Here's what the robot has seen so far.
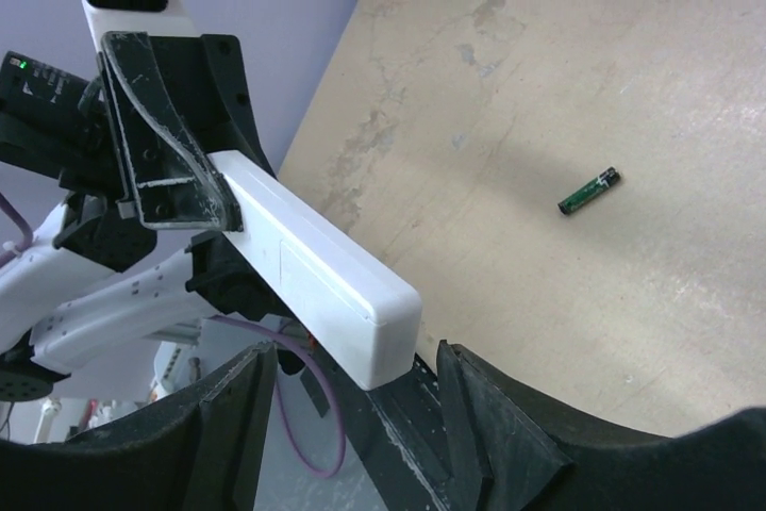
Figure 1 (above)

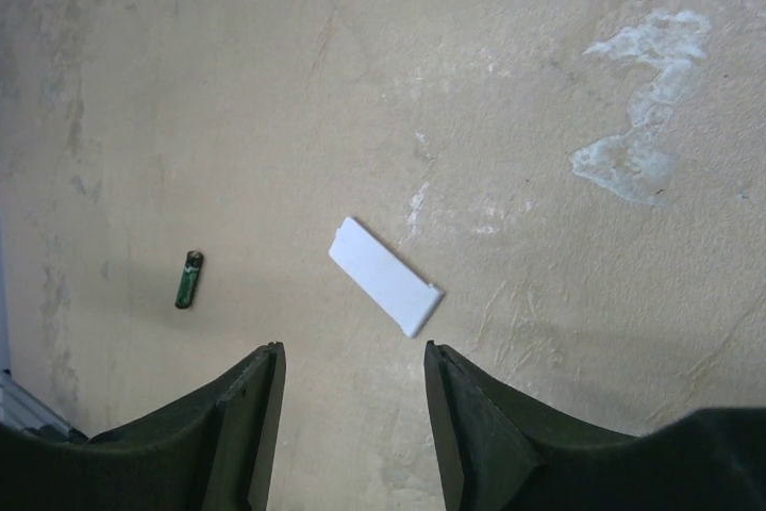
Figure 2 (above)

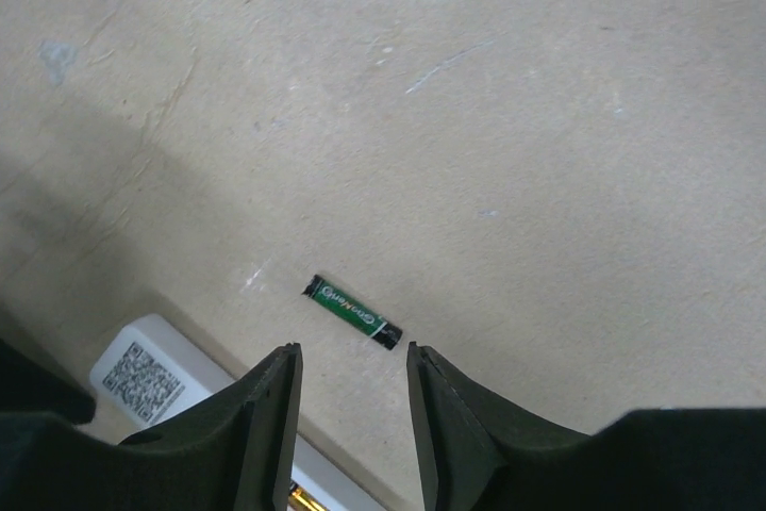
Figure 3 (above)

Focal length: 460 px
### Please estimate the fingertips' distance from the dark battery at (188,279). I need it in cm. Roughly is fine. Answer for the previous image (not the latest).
Roughly 20 cm.

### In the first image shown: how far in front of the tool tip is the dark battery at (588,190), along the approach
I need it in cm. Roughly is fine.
Roughly 17 cm.

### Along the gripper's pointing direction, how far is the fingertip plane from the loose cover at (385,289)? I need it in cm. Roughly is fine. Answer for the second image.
Roughly 5 cm.

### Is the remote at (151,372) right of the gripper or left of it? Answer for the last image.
Left.

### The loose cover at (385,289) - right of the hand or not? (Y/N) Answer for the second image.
Y.

